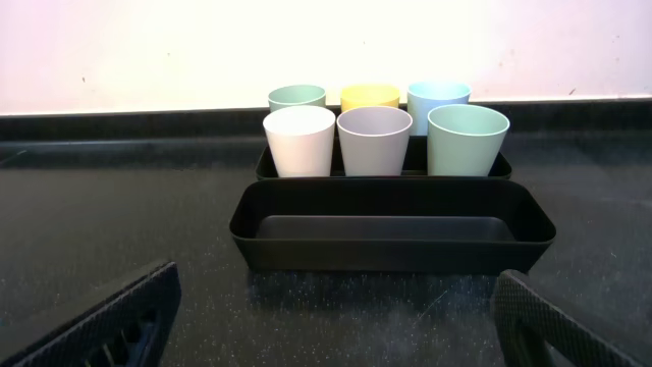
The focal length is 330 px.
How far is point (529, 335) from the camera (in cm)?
7.2
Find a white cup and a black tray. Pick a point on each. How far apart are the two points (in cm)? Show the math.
White cup: pixel (307, 120), depth: about 37.5 cm
Black tray: pixel (451, 225), depth: about 32.9 cm
Difference in the image plane: about 18.5 cm
Depth difference = 37.5 - 32.9 = 4.6 cm
Distance = sqrt(difference in the image plane^2 + depth difference^2) = sqrt(18.5^2 + 4.6^2) = 19.1 cm
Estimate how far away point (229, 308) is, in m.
0.27
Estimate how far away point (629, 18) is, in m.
0.42
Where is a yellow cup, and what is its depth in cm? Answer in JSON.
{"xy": [368, 93], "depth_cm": 44.7}
